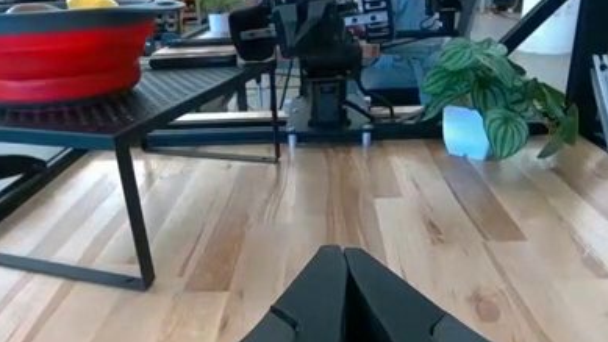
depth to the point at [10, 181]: 0.613 m
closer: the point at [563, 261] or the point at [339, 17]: the point at [563, 261]
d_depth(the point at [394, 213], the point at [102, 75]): 0.083 m
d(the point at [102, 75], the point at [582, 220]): 0.474 m
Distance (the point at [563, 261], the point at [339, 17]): 0.331 m
